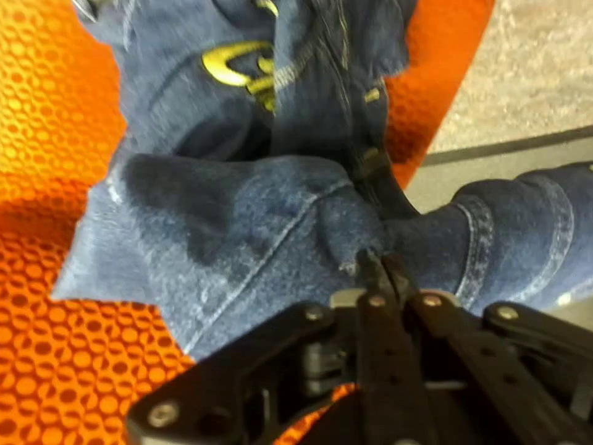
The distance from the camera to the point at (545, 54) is 1051 millimetres.
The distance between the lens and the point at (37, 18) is 432 millimetres.
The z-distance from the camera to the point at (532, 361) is 112 millimetres.
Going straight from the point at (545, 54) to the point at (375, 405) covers 1196 millimetres.
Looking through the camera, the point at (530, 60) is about 1055 millimetres away.
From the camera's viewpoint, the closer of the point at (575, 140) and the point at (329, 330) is the point at (329, 330).
